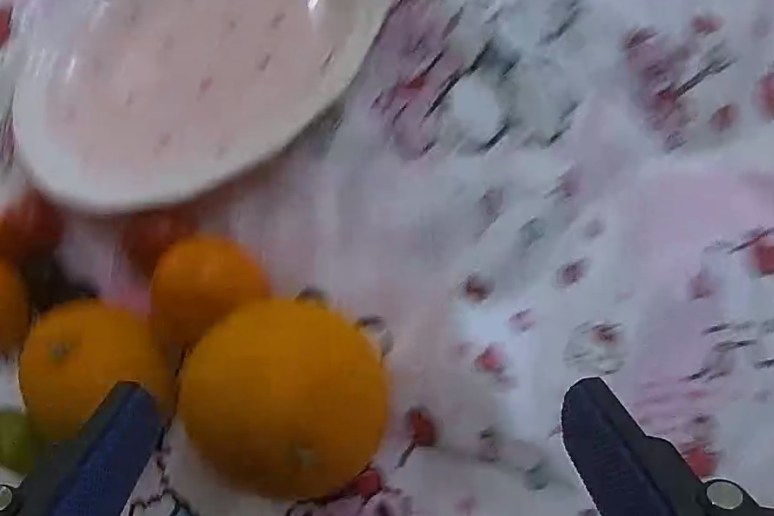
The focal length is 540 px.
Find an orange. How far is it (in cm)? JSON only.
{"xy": [283, 391], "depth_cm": 13.7}
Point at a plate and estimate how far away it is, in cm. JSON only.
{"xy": [181, 65], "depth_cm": 25.2}
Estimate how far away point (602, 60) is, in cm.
19.6
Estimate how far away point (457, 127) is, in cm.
19.6
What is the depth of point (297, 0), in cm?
25.0
